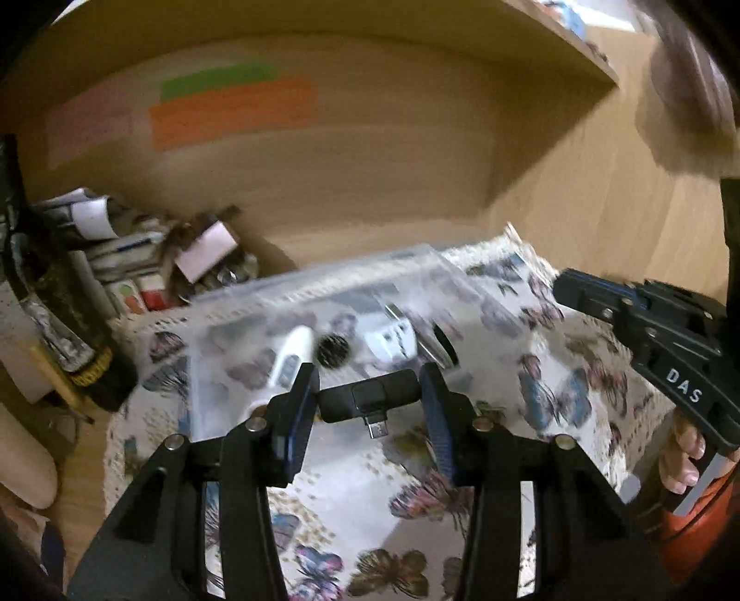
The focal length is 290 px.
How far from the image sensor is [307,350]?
0.835 ft

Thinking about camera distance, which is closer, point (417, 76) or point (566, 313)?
point (417, 76)

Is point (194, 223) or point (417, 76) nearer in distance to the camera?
point (194, 223)

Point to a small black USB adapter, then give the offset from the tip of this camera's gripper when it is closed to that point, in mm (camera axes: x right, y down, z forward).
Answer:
[370,401], offset (1, 8, -19)

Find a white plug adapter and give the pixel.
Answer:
(393, 338)

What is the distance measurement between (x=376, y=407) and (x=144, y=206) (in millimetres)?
365

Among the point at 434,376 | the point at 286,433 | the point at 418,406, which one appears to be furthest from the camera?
the point at 418,406

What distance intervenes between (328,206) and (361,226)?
6.5 cm

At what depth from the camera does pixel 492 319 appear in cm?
32.9

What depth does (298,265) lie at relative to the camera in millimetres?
416

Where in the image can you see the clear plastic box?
(259, 305)

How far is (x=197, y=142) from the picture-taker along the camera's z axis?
0.255m

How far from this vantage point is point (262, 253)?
380 mm

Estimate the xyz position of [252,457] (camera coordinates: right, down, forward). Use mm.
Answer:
(-31, 42, 62)

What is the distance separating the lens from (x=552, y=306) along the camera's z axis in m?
0.357

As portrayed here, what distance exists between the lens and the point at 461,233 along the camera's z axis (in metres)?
0.509

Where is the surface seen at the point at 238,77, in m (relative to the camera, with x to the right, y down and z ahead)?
(-0.151, -0.255, 0.228)

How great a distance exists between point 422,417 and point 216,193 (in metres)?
0.344

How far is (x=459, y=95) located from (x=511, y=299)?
1.051 ft

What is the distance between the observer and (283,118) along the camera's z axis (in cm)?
28.5
